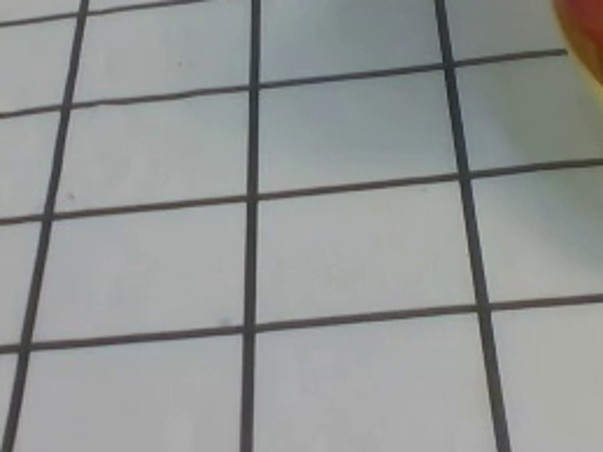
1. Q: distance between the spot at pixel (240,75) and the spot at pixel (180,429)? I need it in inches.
4 in
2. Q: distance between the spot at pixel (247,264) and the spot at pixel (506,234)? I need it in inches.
2 in
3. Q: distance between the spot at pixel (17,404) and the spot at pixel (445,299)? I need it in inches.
4 in
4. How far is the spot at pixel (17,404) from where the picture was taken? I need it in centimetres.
29 cm
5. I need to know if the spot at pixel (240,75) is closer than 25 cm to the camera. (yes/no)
no
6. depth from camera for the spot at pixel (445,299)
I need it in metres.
0.29 m
